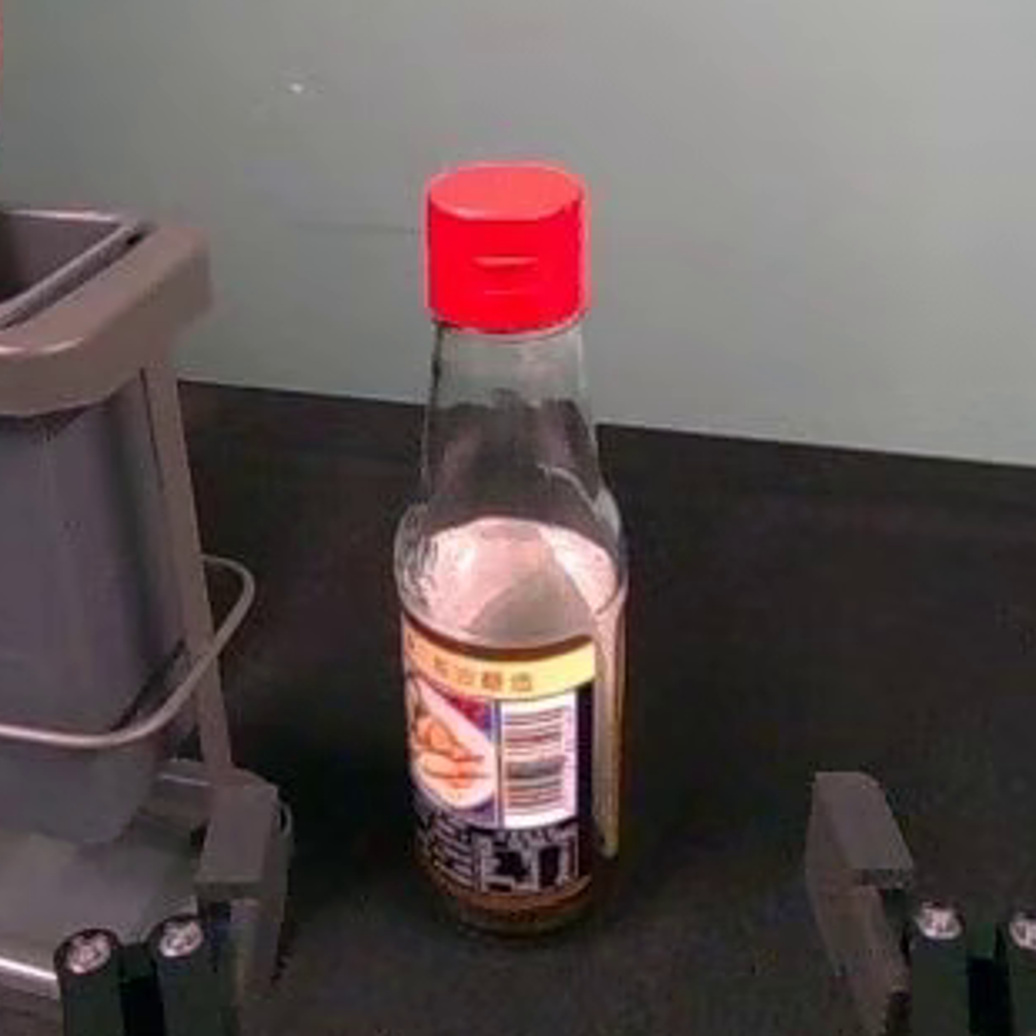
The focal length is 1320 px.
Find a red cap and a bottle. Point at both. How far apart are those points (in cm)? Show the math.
Red cap: pixel (506, 218), depth ≈ 23.9 cm
Bottle: pixel (512, 566), depth ≈ 25.1 cm
Offset in the image plane ≈ 6.5 cm
Depth offset = 25.1 - 23.9 = 1.2 cm
Total distance = √(offset in the image plane² + depth offset²) = √(6.5² + 1.2²) = 6.6 cm
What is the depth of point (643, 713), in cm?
35.5
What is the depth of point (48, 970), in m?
0.279
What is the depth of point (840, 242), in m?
0.761
